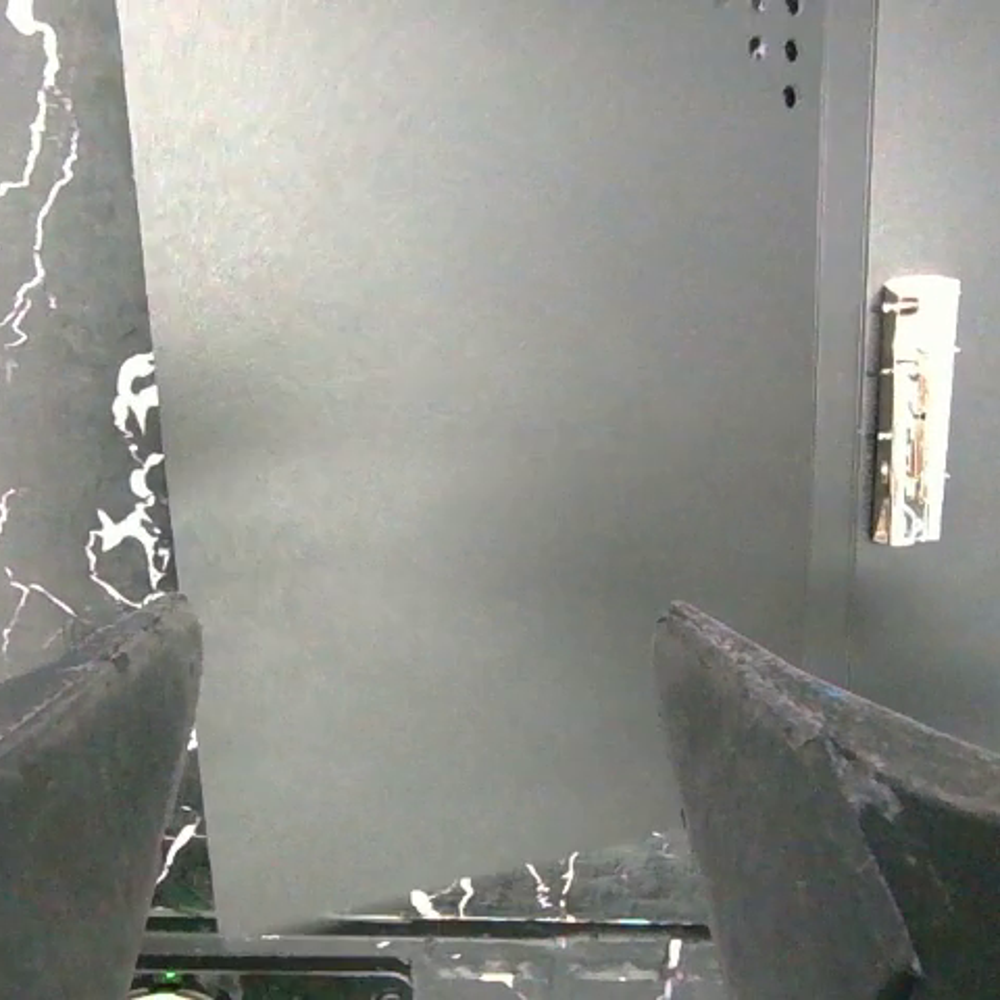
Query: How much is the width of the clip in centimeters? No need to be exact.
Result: 3 cm
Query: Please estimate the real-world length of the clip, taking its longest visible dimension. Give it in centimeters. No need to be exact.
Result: Roughly 10 cm.
